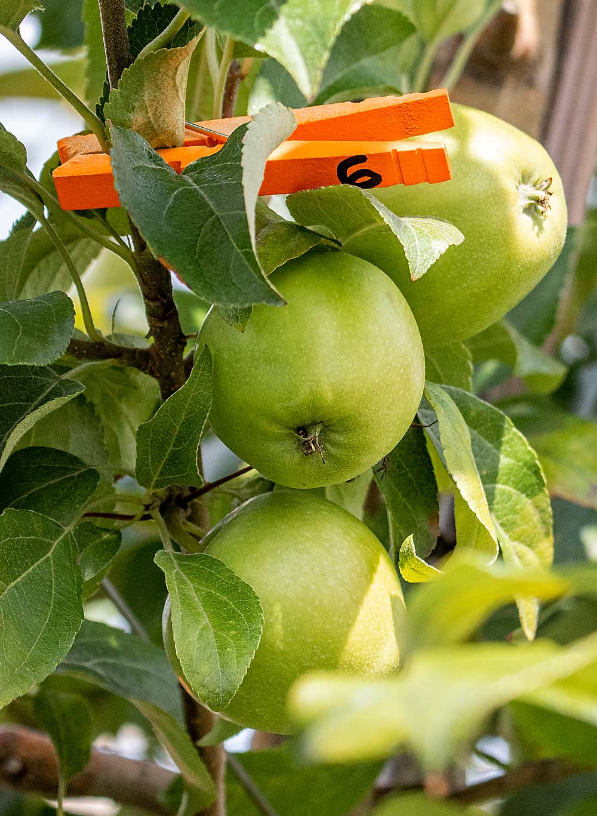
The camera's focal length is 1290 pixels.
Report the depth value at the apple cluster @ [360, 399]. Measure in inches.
Around 8.6 in.
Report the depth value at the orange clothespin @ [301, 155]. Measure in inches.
Around 9.0 in.
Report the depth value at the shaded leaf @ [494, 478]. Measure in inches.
Around 10.7 in.
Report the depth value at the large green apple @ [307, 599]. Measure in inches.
Around 8.8 in.
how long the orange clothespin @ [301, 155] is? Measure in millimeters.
Roughly 72 mm at its longest.
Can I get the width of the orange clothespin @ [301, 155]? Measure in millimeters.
Around 14 mm, I'd say.
